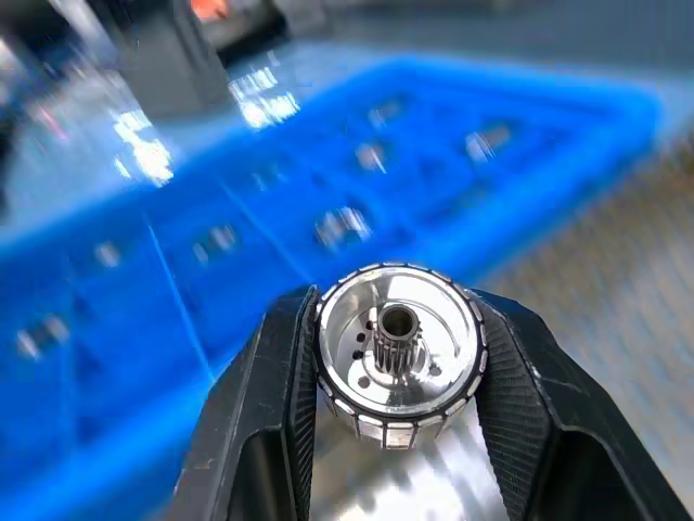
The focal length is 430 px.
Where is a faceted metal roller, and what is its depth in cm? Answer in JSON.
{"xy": [401, 346], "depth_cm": 7.7}
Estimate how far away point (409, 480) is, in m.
0.156
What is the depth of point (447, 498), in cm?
14.9
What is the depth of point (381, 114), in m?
0.342
